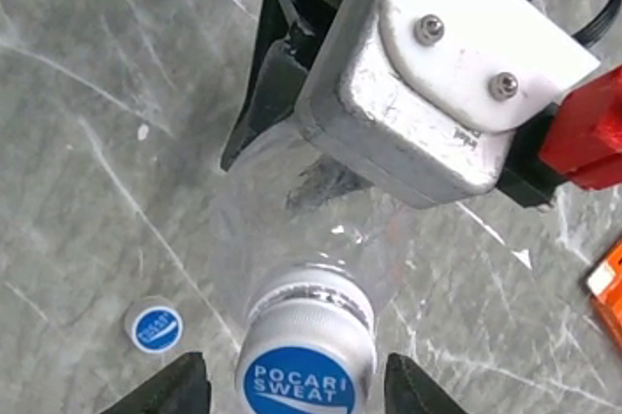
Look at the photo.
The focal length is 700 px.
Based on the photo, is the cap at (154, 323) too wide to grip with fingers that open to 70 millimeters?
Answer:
No
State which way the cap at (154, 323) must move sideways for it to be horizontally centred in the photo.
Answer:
right
